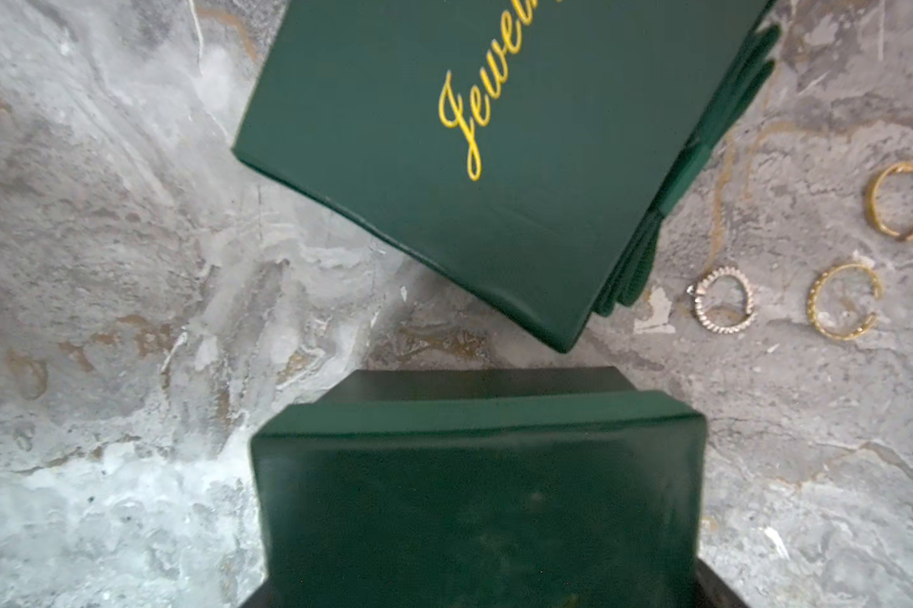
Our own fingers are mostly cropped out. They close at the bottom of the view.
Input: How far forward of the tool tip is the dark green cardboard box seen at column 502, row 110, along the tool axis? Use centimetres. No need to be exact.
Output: 4 cm
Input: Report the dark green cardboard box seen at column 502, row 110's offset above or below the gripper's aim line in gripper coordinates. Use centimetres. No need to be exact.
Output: up: 9 cm
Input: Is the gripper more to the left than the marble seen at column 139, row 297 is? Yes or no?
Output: no
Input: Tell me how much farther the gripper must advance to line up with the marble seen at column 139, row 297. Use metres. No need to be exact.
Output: 0.06 m
